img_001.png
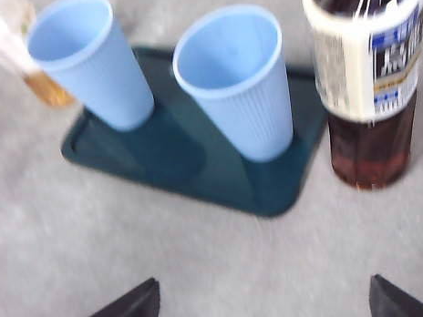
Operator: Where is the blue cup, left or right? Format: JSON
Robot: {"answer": "left"}
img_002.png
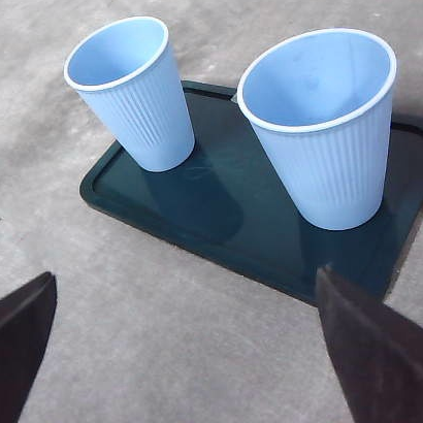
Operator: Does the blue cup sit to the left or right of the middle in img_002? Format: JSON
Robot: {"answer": "right"}
